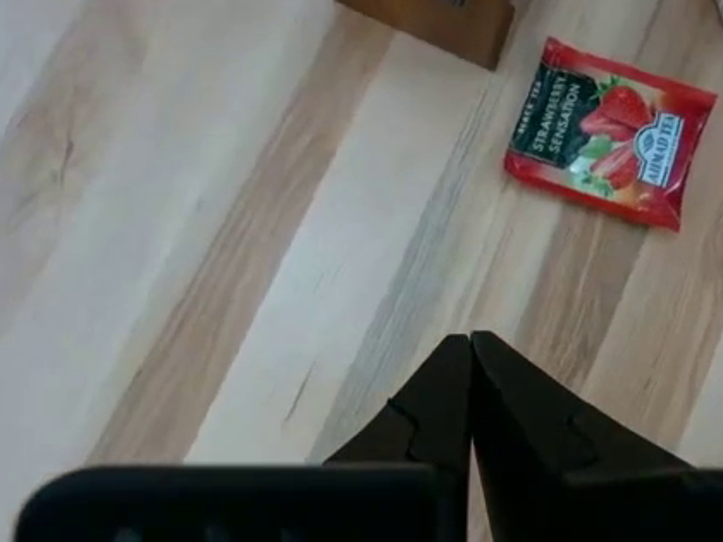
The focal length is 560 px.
Say the depth of the spot at pixel x=599, y=184. I need it in centimeters. Format: JSON -> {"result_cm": 22}
How far does the spot at pixel x=634, y=217 lie from the point of view of this shot, in centimeters? Format: JSON -> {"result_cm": 21}
What is the depth value of the spot at pixel x=98, y=444, in centimeters? Format: JSON -> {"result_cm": 23}
which of the spot at pixel x=498, y=353 and the spot at pixel x=38, y=472 does the camera see from farther away
Format: JSON -> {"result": "spot at pixel x=38, y=472"}
For this image, is the spot at pixel x=680, y=121 less than 36 cm away from the camera? Format: JSON -> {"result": true}
